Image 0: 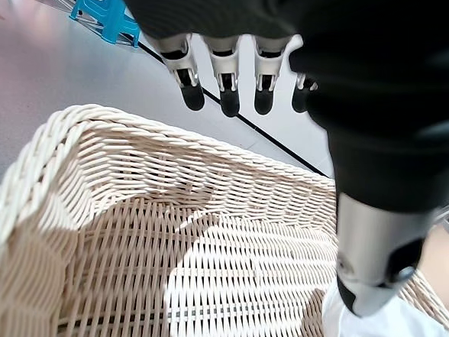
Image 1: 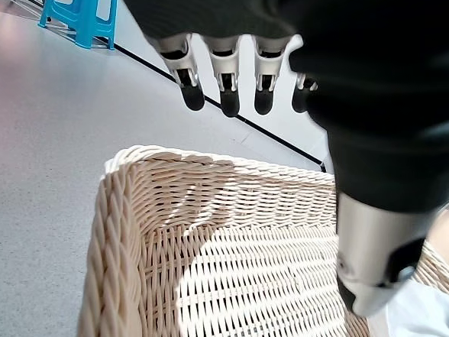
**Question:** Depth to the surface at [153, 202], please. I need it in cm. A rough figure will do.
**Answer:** 19

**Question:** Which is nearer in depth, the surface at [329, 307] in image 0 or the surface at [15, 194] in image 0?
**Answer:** surface at [15, 194] in image 0

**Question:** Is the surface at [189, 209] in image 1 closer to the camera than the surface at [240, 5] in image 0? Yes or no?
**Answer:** no

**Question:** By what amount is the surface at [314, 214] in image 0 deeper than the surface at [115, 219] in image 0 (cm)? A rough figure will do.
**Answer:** 10

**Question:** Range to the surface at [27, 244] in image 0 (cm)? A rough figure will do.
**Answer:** 11

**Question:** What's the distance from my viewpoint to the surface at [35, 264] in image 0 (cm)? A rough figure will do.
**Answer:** 12

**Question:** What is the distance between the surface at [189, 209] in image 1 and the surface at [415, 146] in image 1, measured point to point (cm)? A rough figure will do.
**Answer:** 18

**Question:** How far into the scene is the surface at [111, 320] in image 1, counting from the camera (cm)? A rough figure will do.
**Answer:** 9

